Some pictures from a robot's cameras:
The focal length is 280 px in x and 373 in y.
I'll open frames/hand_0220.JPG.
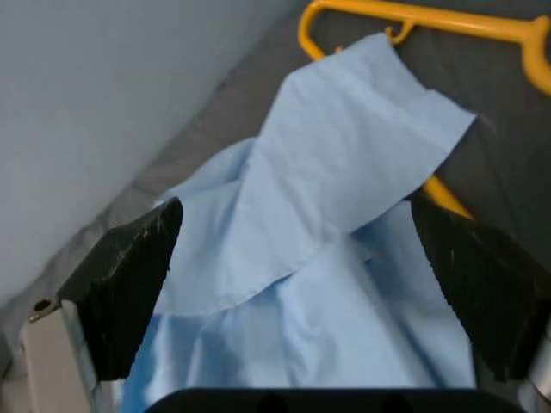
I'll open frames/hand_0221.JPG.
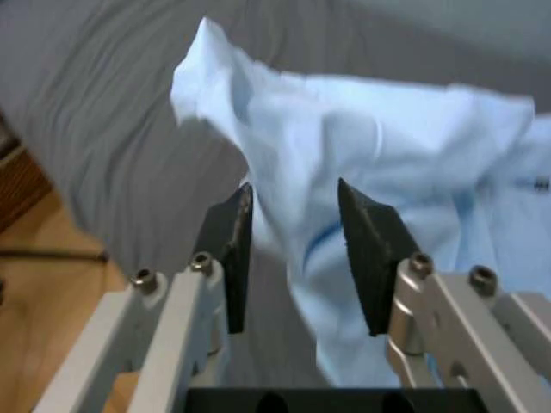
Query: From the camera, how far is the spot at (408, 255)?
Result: Roughly 94 millimeters.
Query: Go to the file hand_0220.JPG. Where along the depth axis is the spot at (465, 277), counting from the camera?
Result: Roughly 92 millimeters.
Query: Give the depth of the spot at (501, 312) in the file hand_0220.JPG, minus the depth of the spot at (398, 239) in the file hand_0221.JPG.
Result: -21 millimeters.
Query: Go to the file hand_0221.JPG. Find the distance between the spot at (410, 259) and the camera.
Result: Roughly 90 millimeters.
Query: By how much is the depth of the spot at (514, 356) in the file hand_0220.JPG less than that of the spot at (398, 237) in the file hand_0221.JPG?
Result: 25 millimeters.
